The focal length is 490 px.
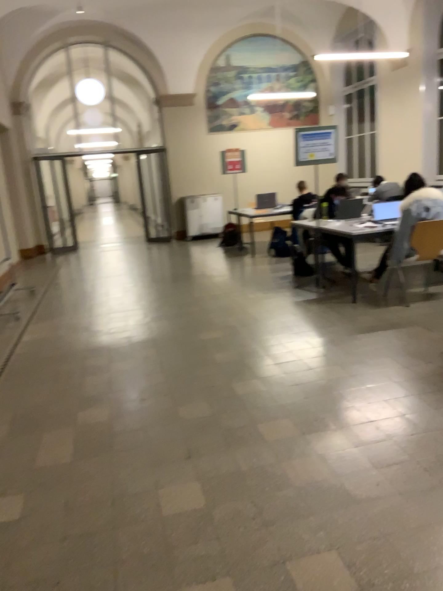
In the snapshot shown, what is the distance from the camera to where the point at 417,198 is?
4812mm

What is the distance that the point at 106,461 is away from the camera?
253cm

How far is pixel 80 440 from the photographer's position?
2.76m

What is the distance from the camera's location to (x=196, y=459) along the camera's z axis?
2.48 m

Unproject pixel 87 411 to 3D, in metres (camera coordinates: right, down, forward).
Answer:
(-0.84, 0.77, 3.13)

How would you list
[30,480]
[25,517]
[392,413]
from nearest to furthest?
[25,517], [30,480], [392,413]

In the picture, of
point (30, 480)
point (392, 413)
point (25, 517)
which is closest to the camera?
point (25, 517)

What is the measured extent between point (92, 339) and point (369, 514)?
316cm

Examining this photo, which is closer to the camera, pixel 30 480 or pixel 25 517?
pixel 25 517

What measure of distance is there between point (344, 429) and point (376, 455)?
11.1 inches

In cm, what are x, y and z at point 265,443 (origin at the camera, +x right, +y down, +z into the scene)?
(23, 80, 257)

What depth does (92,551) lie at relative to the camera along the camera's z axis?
6.30 feet

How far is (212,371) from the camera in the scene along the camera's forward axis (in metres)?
3.61

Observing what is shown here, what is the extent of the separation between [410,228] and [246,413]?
2870mm

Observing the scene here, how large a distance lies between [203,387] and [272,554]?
1.59m

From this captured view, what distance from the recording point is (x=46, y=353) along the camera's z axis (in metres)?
4.29

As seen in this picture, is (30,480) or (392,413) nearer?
(30,480)

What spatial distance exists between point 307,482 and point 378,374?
51.4 inches

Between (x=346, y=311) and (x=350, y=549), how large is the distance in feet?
10.2

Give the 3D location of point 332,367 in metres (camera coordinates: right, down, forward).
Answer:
(0.79, 0.55, 3.49)

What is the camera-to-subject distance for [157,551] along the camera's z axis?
1.88 metres

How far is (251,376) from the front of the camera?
137 inches
